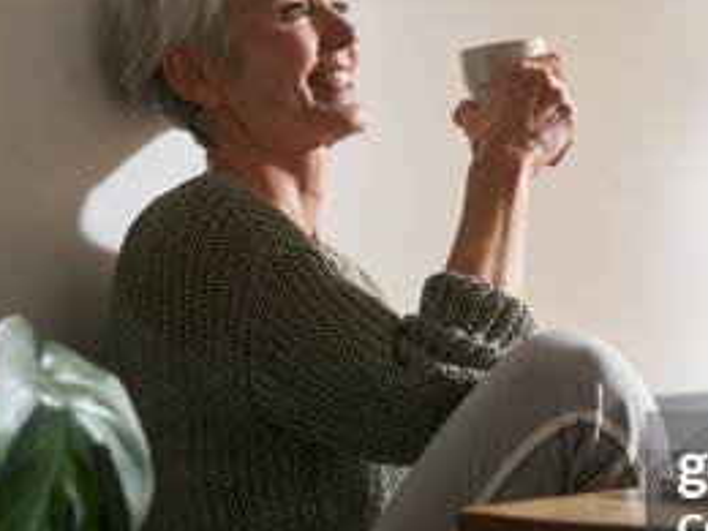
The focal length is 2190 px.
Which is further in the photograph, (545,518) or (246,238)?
(246,238)

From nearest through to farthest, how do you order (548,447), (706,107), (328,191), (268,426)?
1. (548,447)
2. (268,426)
3. (328,191)
4. (706,107)

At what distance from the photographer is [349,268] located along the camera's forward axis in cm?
231

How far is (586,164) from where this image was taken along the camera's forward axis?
287 centimetres

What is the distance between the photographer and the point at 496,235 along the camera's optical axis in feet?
7.53

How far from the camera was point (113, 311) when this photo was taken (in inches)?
85.2

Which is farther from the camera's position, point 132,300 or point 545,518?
point 132,300

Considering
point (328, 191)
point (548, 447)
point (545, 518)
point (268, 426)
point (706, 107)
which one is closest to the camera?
point (545, 518)

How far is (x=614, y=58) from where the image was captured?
2.92m

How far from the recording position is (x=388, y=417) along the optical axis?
2014mm

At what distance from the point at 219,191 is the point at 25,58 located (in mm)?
255

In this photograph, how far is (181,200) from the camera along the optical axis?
214 cm

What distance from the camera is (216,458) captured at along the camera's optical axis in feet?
6.91

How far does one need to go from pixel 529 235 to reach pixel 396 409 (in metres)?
0.82

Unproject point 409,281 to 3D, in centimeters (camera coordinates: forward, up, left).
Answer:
(264, -2, -7)

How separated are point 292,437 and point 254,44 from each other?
17.0 inches

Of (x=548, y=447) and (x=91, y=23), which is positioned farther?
(x=91, y=23)

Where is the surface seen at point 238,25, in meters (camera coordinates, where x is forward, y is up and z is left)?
(2.28, 0.25, 0.12)

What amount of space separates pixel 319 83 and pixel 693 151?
0.86 m

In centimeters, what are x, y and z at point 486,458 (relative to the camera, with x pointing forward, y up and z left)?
(181, -16, -11)

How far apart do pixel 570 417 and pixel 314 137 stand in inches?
25.1

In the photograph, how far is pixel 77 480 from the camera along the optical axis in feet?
4.95

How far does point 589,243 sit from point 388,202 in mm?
373
